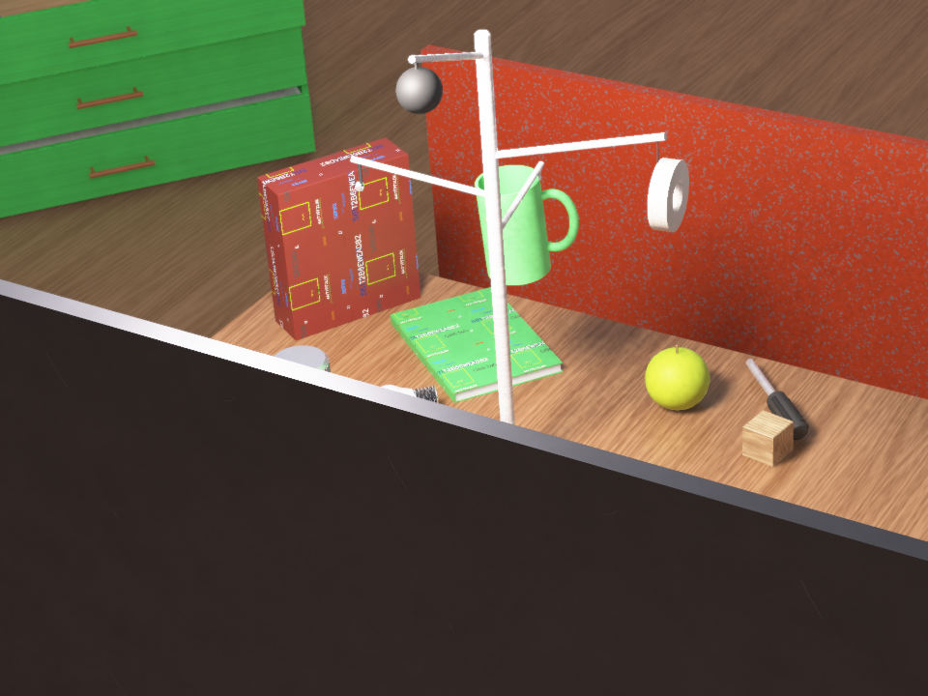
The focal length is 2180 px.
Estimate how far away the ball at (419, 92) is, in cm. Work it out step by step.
True size ~ 4.2 cm
Edge pixels: (419, 67), (419, 113)
Apparent size = 113 - 67 = 46 px
Distance from the camera = focal length * true size / apparent size = 2180 * 4.2 / 46 = 199.0 cm
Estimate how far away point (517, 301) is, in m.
2.682
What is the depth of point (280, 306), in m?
2.644
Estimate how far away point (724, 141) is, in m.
2.754
